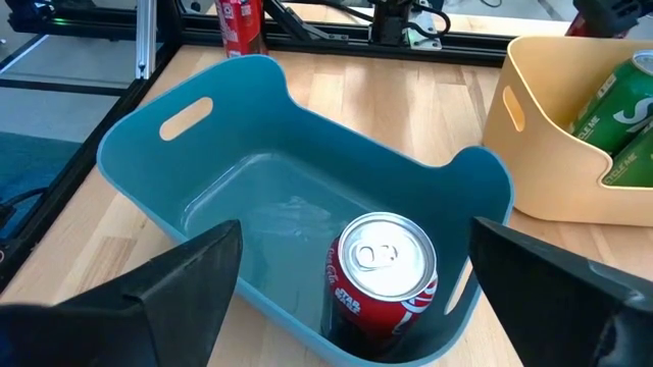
<question>Along the viewing direction, how far away is the can at x=383, y=270, in inches?</question>
<answer>7.0 in</answer>
<question>vertical offset, wrist-cam image, gripper line to the can at x=383, y=270
Measure in inches.</question>
<answer>down by 2.0 in</answer>
<question>How far left/right must the TCP travel to sit in line with the can at x=383, y=270, in inches?</question>
<answer>right by 0.8 in</answer>
